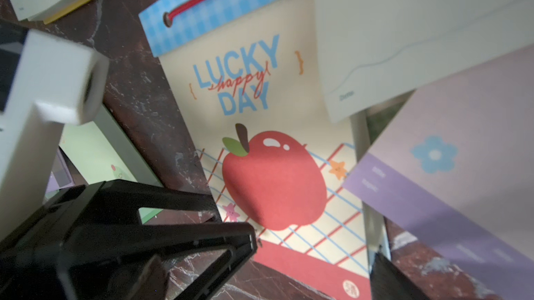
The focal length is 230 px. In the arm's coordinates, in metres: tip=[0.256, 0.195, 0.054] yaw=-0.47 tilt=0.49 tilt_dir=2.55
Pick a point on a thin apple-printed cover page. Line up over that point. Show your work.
Thin apple-printed cover page: pixel (276, 157)
Going straight down, the gripper lands at: (294, 217)
Error right in the image ~ -0.010 m
Error up in the image ~ 0.032 m
Image right, in the arm's axes = (cos(yaw), sin(yaw)) = (cos(-0.47), sin(-0.47)) = (0.892, -0.453)
Image up, in the arm's axes = (-sin(yaw), cos(yaw)) = (0.453, 0.892)
Move = error right * image right + error up * image up = -0.010 * (0.892, -0.453) + 0.032 * (0.453, 0.892) = (0.006, 0.033) m
Goal = tip + move = (0.256, 0.195) + (0.006, 0.033) = (0.262, 0.228) m
Length of the move = sqrt(0.006**2 + 0.033**2) = 0.034 m
Lined up already (within 0.02 m)? 0.034 >= 0.02, so no
